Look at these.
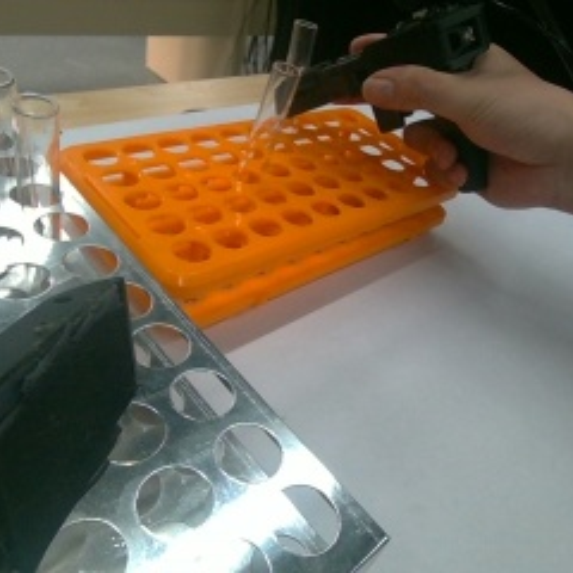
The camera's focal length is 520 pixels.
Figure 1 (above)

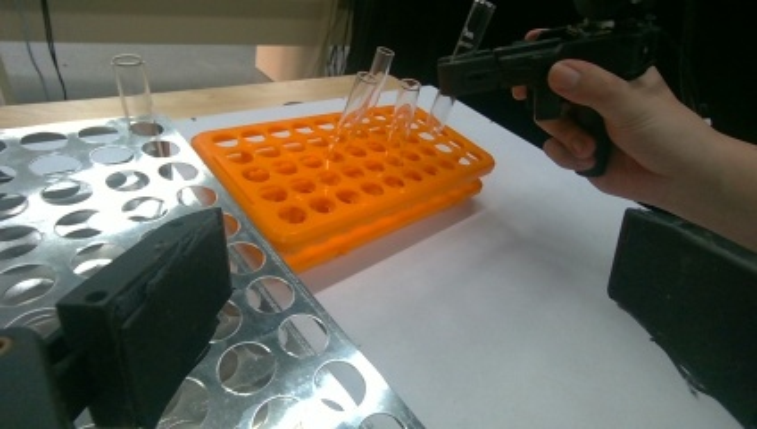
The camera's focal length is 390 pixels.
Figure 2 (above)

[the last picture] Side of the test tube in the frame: left.
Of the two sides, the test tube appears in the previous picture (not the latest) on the left.
